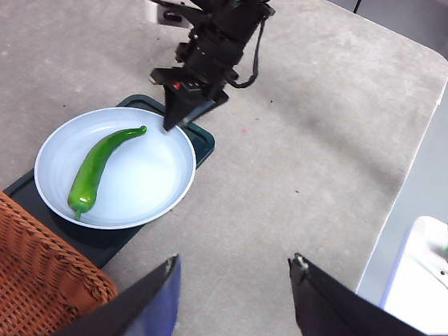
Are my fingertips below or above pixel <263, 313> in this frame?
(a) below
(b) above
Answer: b
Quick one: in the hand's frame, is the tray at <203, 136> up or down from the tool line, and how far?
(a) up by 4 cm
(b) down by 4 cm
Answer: b
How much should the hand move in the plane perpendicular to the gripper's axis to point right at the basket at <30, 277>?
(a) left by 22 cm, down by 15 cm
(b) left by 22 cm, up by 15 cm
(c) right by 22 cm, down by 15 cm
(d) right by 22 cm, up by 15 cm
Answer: a
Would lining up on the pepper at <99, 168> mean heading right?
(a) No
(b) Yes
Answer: a
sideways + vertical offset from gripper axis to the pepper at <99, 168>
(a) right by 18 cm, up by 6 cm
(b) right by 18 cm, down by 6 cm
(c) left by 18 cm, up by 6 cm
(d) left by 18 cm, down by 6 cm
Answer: d
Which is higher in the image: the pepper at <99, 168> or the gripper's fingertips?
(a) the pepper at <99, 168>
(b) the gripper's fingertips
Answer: a
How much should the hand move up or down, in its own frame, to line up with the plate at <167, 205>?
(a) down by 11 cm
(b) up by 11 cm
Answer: a
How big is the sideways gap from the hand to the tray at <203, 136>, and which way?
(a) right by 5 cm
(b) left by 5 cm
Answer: b
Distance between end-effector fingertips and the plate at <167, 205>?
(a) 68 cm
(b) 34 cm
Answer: b
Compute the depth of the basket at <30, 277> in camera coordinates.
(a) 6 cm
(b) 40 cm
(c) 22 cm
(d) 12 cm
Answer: b
